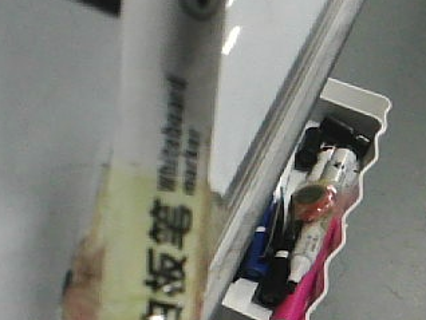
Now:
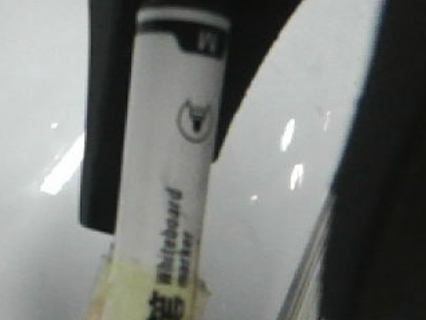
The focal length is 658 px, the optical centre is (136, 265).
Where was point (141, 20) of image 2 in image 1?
moved
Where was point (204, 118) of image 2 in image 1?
moved
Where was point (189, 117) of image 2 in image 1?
moved
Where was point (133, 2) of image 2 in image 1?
moved
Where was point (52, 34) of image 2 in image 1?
out of view
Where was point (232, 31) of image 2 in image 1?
out of view
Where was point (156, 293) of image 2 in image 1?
moved
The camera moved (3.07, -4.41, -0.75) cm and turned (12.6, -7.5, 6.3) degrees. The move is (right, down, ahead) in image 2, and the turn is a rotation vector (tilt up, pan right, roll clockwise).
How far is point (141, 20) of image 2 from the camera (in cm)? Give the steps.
Same point in image 1: it moved, so can't triangulate
Estimated depth ≈ 9.1 cm
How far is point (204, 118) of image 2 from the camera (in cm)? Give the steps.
Same point in image 1: it moved, so can't triangulate
Estimated depth ≈ 9.2 cm
